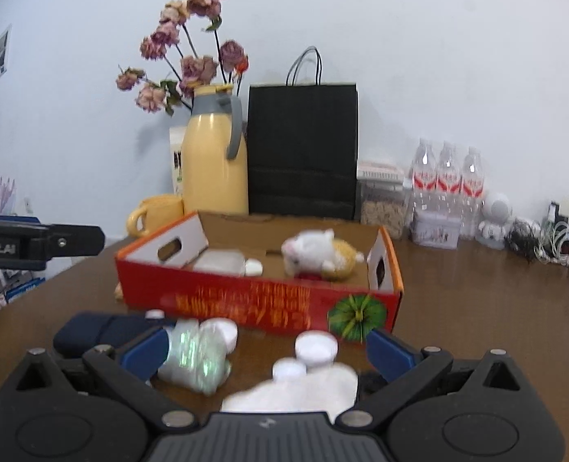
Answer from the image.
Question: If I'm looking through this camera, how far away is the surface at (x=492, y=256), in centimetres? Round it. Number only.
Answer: 56

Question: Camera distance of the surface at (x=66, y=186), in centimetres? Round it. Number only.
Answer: 108

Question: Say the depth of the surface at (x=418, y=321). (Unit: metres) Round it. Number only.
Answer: 0.34

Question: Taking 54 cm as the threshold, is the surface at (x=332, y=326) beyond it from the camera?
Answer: No.

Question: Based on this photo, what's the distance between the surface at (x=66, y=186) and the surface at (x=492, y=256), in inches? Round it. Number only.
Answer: 60

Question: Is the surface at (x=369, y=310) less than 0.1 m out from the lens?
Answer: No.

